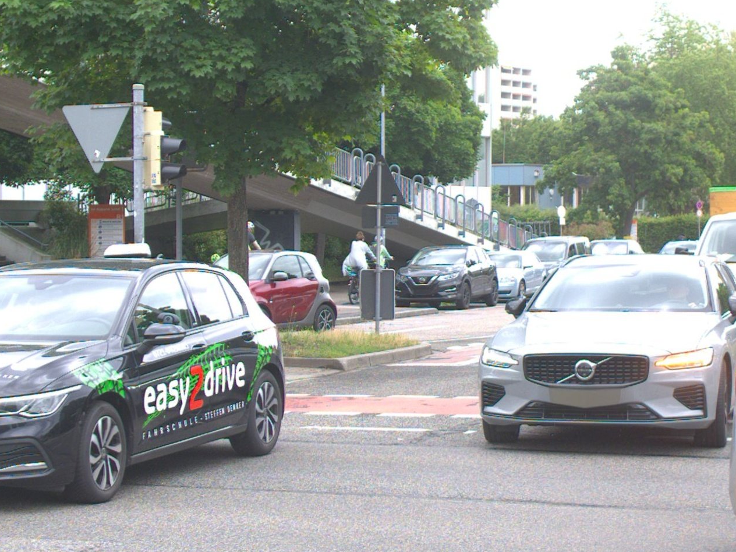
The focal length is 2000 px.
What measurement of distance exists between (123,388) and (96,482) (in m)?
0.59

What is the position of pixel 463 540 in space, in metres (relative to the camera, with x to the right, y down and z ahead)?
(0.52, 1.41, 10.72)

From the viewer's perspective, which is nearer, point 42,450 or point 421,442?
point 42,450

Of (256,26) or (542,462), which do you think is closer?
(542,462)

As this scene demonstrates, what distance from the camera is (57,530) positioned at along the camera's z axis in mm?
11019

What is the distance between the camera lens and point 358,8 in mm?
23996

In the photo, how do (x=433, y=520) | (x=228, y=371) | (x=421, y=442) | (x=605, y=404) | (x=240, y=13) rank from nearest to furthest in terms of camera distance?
(x=433, y=520)
(x=228, y=371)
(x=605, y=404)
(x=421, y=442)
(x=240, y=13)

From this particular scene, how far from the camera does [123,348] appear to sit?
1236cm

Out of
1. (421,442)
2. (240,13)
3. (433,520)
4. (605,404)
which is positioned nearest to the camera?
(433,520)

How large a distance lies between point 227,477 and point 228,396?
1.77 ft

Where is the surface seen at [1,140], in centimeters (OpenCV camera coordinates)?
(-894, -327, 4855)

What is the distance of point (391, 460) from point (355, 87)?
37.7ft

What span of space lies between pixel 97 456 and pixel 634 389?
4430 millimetres

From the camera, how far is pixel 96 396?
1186 centimetres

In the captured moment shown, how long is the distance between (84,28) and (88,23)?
3.2 inches

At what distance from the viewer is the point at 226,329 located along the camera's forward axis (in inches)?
546

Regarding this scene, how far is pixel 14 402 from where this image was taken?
11574 mm

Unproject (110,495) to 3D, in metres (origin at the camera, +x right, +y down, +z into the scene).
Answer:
(-1.56, 1.33, 12.09)

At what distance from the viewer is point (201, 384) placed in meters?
13.0

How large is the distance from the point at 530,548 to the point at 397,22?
16.2 metres

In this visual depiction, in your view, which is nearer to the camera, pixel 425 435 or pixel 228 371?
pixel 228 371

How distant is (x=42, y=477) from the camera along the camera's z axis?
38.1 feet

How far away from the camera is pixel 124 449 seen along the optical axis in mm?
12086
